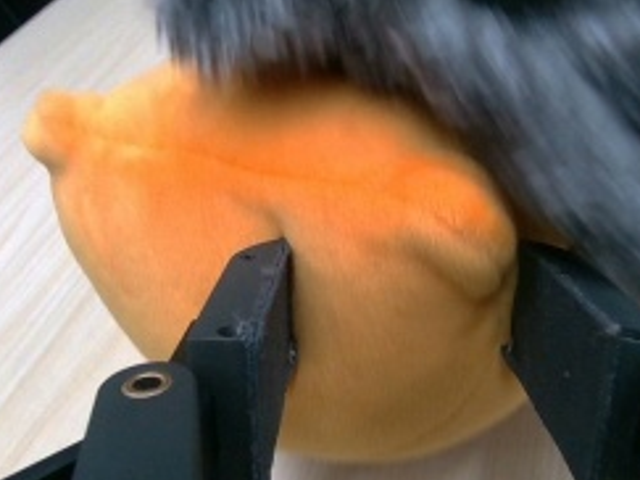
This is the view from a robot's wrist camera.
The rounded orange plush cushion near (322, 236): less than 5.1 cm from camera?
no
Does the spot at (309, 183) fall at a range of less than 4 cm from the camera?
no
How much farther into the scene does the spot at (435, 391) lie than the spot at (628, 275)? Answer in a sentence.
The depth of the spot at (435, 391) exceeds that of the spot at (628, 275) by 2.2 cm.
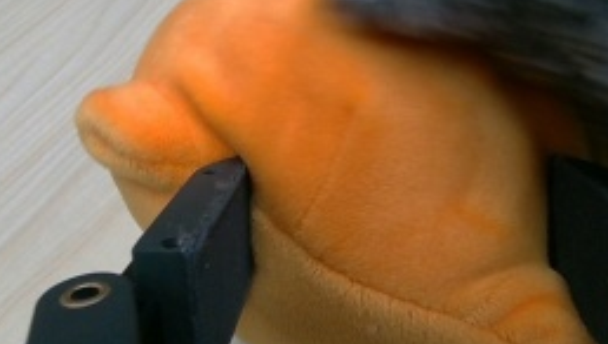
The spot at (543, 255): less than 4 cm from camera?
no
Does the spot at (359, 321) fall at a range of less than 10 cm from the camera?
yes
